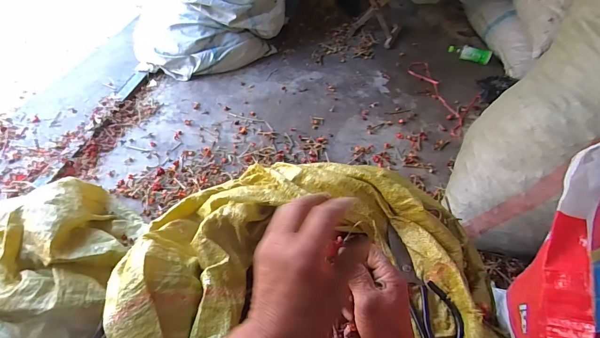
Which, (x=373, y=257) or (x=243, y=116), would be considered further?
(x=243, y=116)

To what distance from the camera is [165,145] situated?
1.29m

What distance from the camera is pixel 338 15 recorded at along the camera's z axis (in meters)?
1.90

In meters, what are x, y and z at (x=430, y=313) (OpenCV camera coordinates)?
(0.192, 0.212, 0.501)

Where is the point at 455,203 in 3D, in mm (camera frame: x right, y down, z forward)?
(476, 104, 1044)

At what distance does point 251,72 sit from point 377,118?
63.5 cm

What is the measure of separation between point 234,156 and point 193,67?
1.803 ft

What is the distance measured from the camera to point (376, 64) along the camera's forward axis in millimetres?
1687

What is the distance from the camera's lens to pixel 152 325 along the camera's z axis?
1.348 ft

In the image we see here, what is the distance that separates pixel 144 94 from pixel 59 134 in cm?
36.1

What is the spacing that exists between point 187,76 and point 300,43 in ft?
2.07

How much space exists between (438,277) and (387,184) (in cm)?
16.0

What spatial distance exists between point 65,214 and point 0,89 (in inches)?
46.00

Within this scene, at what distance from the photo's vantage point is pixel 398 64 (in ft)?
5.53

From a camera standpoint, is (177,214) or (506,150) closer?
(177,214)

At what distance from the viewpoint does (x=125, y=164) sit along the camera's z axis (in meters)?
1.22

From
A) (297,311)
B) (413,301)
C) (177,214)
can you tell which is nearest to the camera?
(297,311)

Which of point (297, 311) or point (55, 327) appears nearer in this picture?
point (297, 311)

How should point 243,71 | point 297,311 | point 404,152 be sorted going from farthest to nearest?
1. point 243,71
2. point 404,152
3. point 297,311

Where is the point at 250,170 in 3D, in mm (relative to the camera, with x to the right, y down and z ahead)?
(-98, 2, 672)

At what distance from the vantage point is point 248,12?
4.945ft

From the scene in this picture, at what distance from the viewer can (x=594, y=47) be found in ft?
2.53

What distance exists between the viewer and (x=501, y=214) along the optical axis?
94.7cm
